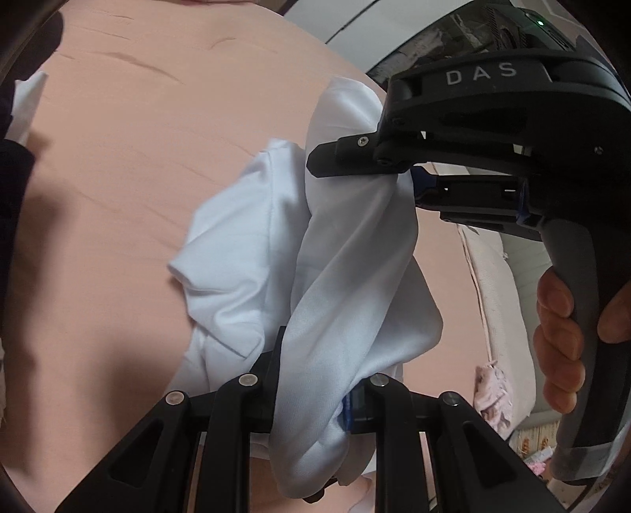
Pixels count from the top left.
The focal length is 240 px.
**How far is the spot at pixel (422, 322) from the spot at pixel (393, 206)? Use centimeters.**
5.5cm

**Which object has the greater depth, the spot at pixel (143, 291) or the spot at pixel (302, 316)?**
the spot at pixel (143, 291)

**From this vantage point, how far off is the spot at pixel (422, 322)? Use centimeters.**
10.4cm

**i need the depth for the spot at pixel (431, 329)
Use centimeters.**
10.3cm

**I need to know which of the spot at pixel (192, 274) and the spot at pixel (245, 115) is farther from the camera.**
the spot at pixel (245, 115)

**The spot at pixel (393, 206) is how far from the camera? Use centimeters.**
9.3cm

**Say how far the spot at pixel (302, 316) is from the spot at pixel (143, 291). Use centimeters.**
9.8cm

